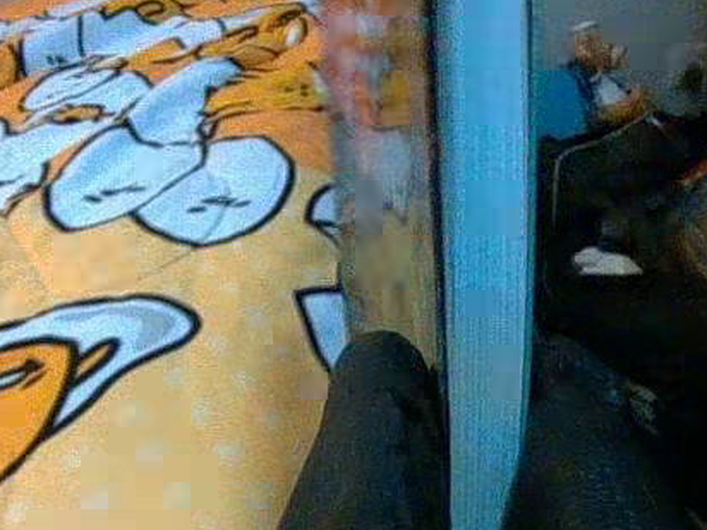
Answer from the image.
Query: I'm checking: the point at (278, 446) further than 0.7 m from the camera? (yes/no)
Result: No.
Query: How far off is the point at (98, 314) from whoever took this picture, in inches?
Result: 14.7 in.
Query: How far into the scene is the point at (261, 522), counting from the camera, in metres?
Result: 0.274 m.
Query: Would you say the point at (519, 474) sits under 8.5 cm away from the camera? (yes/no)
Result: Yes.
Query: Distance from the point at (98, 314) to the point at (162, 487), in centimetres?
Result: 12.5 cm.
